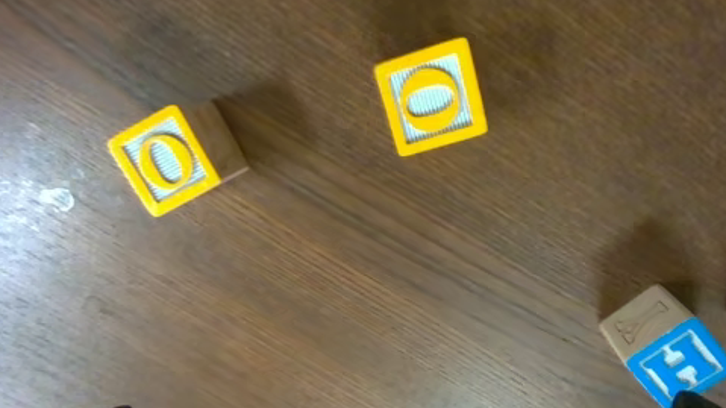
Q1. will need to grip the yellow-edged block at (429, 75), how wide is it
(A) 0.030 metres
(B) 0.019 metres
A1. A

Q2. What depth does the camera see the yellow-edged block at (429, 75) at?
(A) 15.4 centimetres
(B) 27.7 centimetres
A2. A

